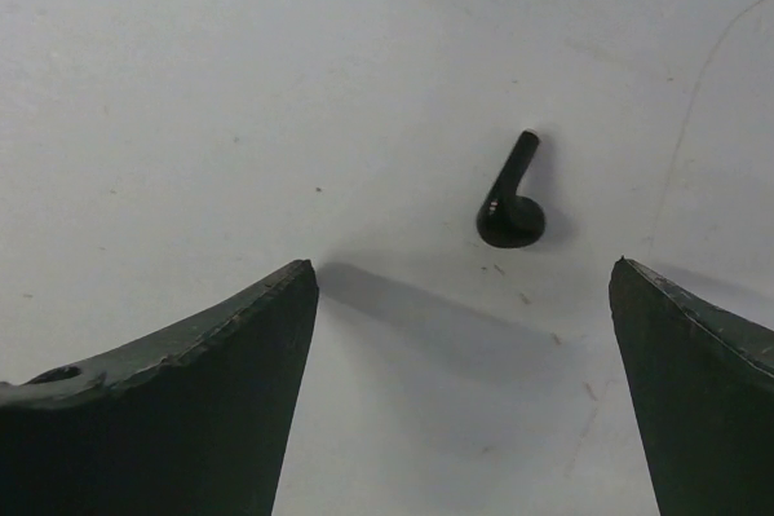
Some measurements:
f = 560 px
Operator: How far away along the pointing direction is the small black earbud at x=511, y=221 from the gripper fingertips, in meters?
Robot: 0.007 meters
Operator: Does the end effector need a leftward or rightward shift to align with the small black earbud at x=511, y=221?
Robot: Right
